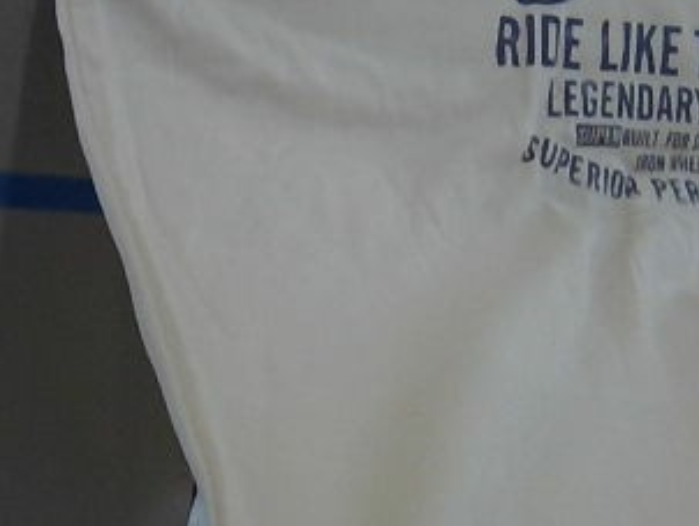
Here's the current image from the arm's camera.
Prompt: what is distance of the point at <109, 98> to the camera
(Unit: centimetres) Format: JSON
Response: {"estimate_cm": 31}

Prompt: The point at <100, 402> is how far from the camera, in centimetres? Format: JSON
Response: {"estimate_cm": 32}

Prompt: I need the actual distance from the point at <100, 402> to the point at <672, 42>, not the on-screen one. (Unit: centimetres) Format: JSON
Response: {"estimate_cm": 23}

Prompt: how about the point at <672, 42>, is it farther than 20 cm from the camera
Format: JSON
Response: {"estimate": true}

